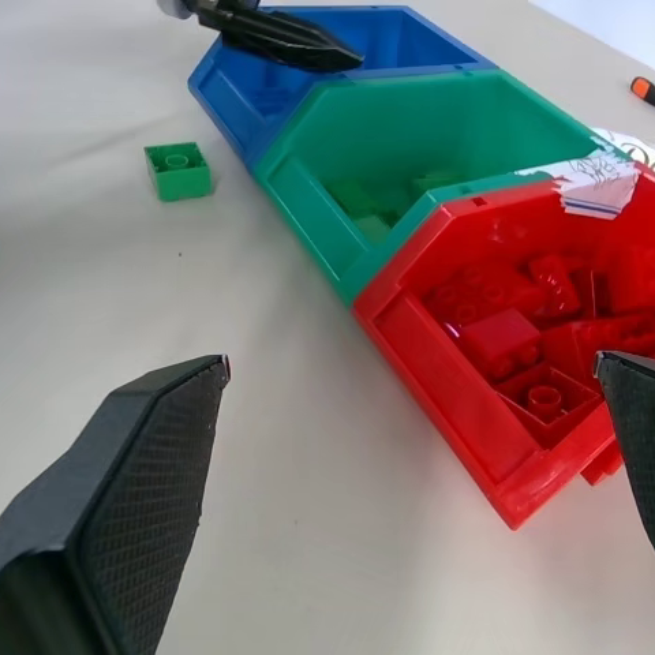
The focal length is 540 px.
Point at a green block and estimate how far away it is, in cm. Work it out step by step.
Location: (180, 173)
Endpoints: (150, 175), (208, 166)
Span in the image = sqrt((208 - 150)**2 + (175 - 166)**2) = 59 px
Actual span ~ 3.2 cm
Depth = focal length * actual span / span in the image = 540 * 3.2 / 59 = 29.3 cm
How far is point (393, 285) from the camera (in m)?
0.238
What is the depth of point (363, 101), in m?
0.303
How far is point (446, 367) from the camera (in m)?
0.220
